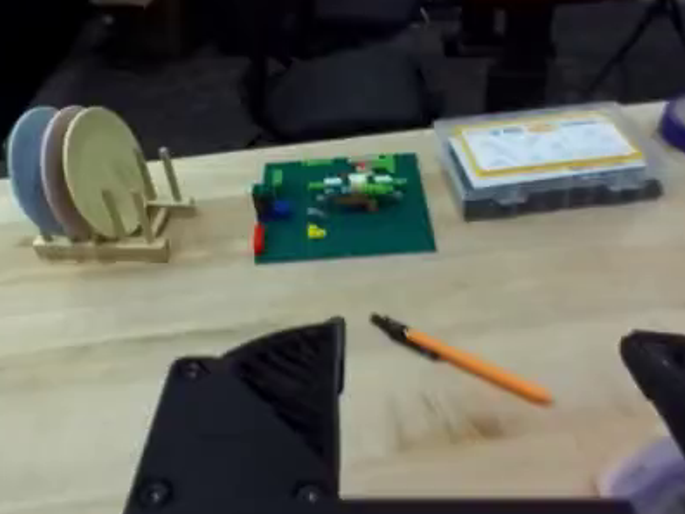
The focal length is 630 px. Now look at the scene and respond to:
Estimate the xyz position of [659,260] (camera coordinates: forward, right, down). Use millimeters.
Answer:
(493, 249, 3)

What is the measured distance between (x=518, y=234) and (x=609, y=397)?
16.4 cm

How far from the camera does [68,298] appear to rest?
0.513 m

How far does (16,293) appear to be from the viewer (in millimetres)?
521

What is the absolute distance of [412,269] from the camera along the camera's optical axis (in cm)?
50.6

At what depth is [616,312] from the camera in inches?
18.09

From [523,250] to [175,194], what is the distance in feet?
1.014

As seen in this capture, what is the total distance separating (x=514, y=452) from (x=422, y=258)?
18.1 centimetres

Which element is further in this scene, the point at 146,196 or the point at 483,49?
the point at 483,49

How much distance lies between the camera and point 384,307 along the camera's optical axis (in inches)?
18.88

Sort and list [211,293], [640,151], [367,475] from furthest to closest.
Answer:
[640,151] > [211,293] > [367,475]

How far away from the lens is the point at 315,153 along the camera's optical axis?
63.0 cm

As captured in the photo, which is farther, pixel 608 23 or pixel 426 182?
pixel 608 23

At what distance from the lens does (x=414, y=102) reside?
149.6 centimetres

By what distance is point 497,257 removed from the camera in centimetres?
50.9

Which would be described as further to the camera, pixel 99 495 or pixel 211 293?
pixel 211 293

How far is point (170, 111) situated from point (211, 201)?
5.644 feet

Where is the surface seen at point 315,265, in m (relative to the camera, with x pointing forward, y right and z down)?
(0.518, -0.022, 0.007)

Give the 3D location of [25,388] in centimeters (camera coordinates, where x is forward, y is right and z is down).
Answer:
(44.9, -22.7, 9.4)

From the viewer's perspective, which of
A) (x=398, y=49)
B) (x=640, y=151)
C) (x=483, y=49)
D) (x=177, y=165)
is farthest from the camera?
(x=483, y=49)

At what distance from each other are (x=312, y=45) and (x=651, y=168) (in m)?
1.300

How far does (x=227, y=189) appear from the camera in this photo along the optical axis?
1.974 ft

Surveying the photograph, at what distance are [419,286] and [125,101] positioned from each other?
2.031 meters
